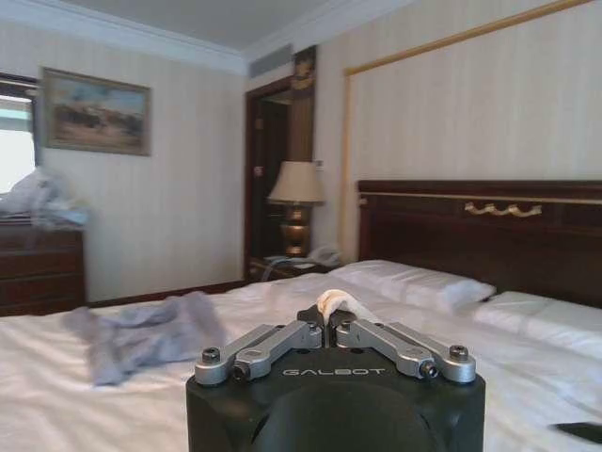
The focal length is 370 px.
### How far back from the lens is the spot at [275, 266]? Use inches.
99.8 in

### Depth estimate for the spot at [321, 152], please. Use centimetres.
291.5 cm

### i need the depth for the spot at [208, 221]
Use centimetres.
374.2 cm

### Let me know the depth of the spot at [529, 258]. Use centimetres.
175.1 cm

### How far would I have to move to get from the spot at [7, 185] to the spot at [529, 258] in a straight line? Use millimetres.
3432 mm

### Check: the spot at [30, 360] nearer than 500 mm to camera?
nope

